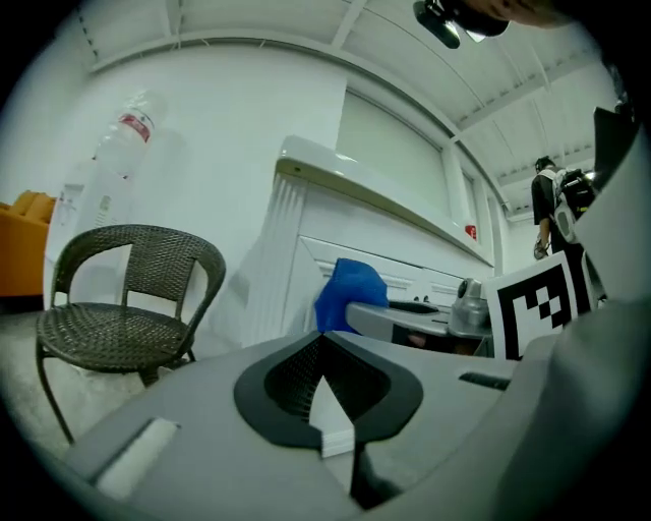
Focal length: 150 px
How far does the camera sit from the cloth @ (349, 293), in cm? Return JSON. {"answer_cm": 16}
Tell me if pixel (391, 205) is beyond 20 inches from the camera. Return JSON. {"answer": false}
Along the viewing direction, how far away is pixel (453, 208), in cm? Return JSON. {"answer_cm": 147}
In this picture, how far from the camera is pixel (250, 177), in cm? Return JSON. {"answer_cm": 67}
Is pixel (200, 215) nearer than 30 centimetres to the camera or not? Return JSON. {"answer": false}
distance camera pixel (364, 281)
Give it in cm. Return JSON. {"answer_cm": 16}
